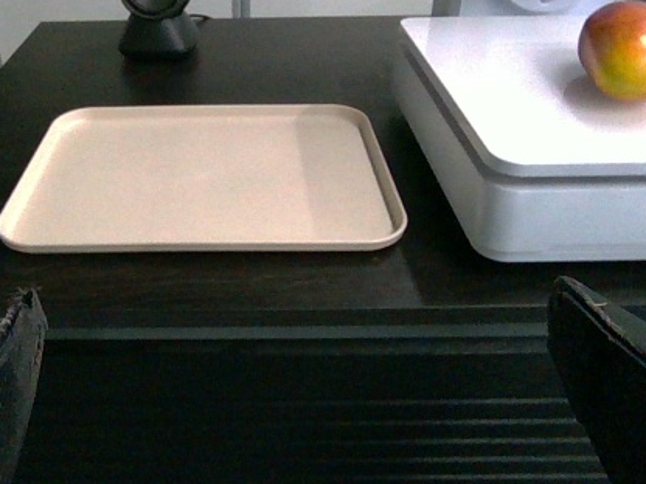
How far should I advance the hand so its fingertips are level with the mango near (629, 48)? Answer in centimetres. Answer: 31.9
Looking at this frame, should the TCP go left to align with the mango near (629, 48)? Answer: No.
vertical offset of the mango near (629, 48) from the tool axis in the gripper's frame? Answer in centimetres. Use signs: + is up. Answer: -7.4
